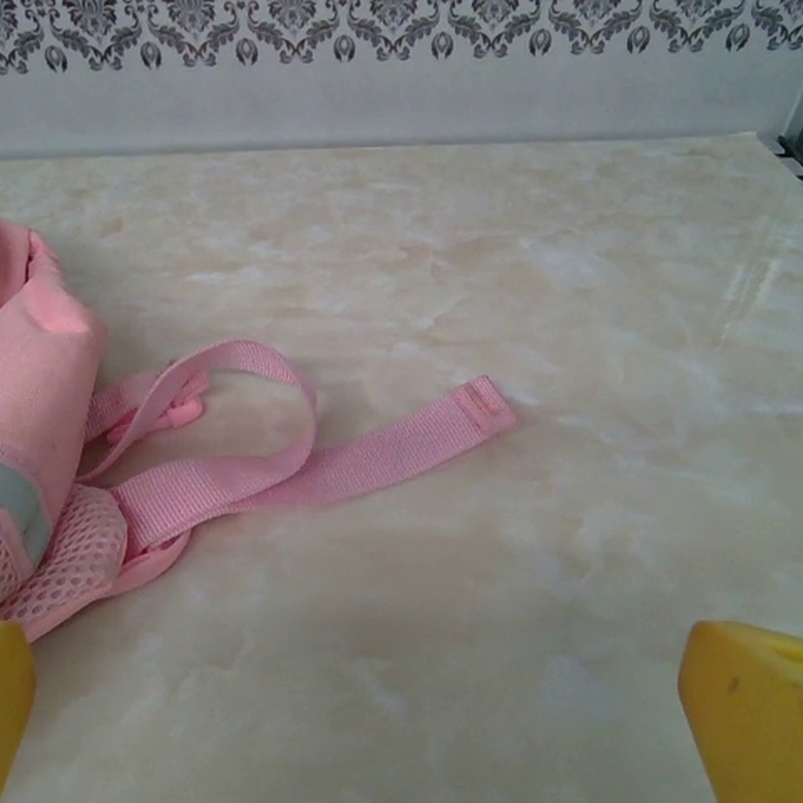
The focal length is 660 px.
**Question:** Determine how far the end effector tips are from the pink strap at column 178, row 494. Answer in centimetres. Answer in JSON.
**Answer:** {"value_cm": 11.8}

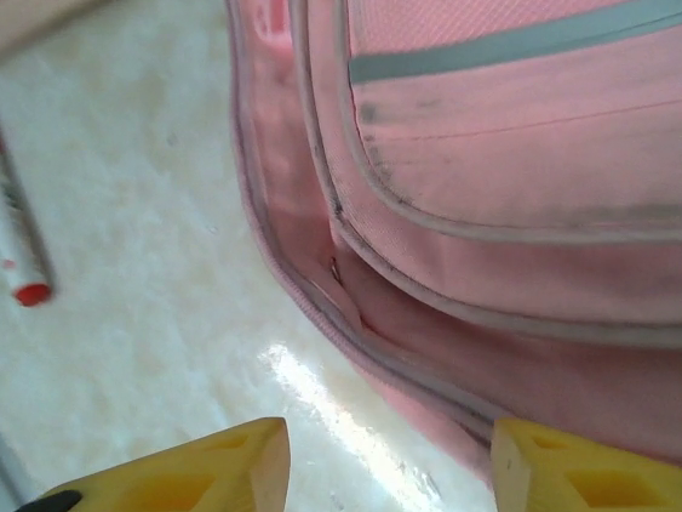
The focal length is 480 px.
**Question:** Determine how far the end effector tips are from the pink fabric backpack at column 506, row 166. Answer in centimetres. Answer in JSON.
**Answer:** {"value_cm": 7.5}

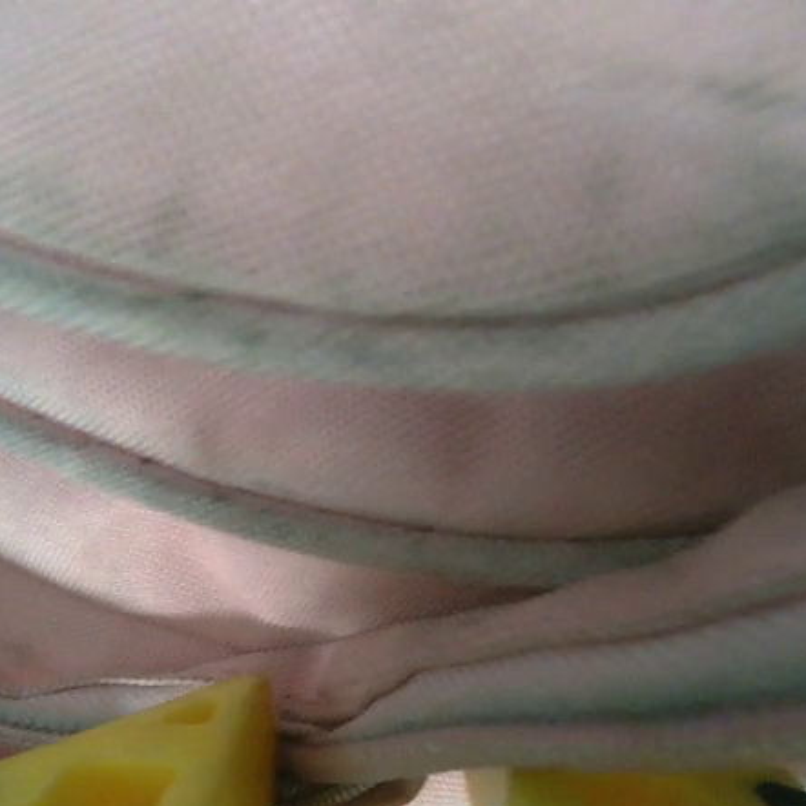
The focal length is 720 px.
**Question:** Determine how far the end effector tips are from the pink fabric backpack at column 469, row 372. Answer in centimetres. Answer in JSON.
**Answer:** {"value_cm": 4.9}

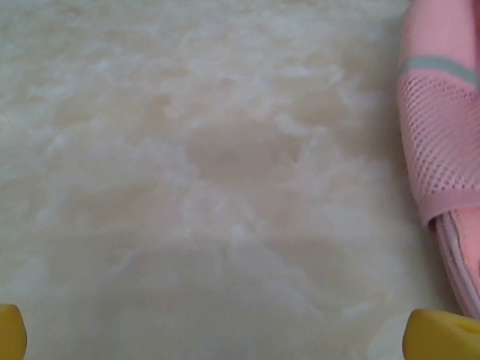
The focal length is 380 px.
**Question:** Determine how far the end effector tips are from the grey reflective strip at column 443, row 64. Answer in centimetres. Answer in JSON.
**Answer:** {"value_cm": 20.0}

